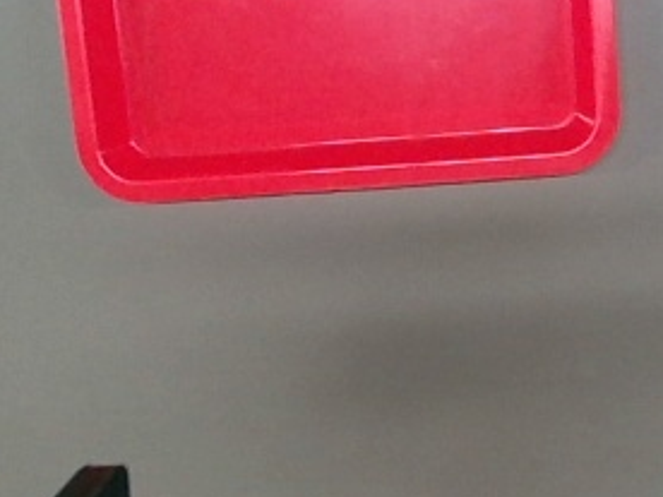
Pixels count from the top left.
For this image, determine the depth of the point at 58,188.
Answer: The camera is 0.646 metres from the point at 58,188.
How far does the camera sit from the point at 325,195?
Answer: 0.616 metres, roughly.
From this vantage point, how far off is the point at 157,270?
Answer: It's 0.652 metres away.
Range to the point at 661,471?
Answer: Approximately 0.632 metres.
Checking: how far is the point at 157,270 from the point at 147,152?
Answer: Estimated: 0.081 metres.
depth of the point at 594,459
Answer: Looks like 0.638 metres.
